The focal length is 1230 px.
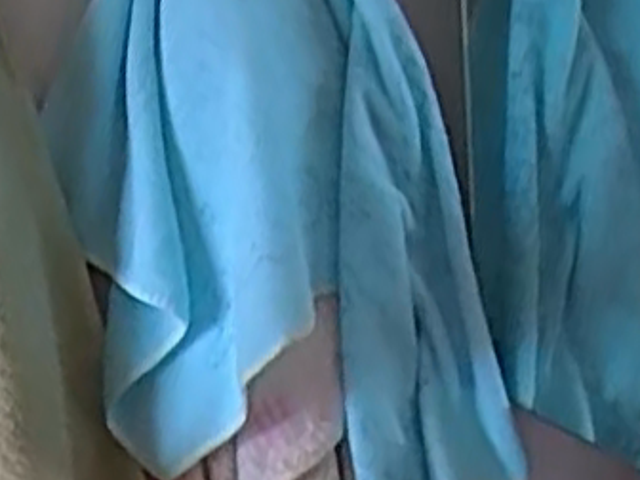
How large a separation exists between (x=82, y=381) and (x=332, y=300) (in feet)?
0.422

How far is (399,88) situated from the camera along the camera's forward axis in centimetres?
62.3

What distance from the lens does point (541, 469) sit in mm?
758

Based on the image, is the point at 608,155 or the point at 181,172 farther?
the point at 608,155

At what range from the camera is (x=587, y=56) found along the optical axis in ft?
2.168

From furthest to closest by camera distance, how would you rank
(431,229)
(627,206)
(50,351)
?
(627,206)
(431,229)
(50,351)

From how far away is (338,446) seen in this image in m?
0.617

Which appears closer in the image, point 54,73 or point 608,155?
point 54,73

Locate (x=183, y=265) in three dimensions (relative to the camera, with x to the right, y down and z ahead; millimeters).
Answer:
(-65, 12, 585)

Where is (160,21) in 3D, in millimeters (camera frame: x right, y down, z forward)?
(-77, -106, 596)

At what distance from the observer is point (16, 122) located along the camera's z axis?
0.582m

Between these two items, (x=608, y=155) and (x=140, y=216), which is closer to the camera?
(x=140, y=216)

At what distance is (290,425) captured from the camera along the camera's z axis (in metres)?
0.595

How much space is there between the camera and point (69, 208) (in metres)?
0.598

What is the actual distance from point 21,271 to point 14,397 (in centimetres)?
5.9

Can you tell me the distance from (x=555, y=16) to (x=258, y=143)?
20.4cm

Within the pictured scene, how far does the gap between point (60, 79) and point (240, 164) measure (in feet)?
0.346

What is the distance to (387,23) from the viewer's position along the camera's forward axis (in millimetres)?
636

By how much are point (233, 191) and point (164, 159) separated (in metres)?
0.045

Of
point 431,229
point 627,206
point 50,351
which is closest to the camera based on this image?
point 50,351

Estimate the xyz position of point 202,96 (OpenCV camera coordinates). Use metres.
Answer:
(-0.055, -0.067, 0.577)

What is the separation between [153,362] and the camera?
583 mm

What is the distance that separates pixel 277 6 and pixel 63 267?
0.164 m
